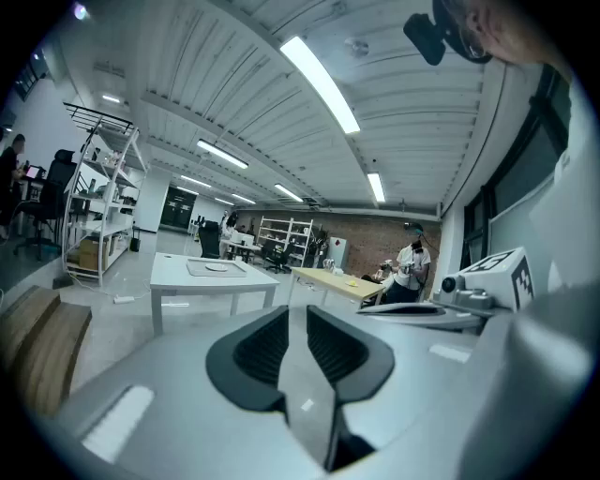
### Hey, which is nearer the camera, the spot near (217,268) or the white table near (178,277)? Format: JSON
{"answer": "white table"}

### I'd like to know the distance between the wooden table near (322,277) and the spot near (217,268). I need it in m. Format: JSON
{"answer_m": 0.90}

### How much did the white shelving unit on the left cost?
Can't tell from the photo

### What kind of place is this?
An open office or workshop

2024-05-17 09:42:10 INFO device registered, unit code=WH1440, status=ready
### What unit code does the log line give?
WH1440

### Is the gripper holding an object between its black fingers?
No, nothing seems to be held

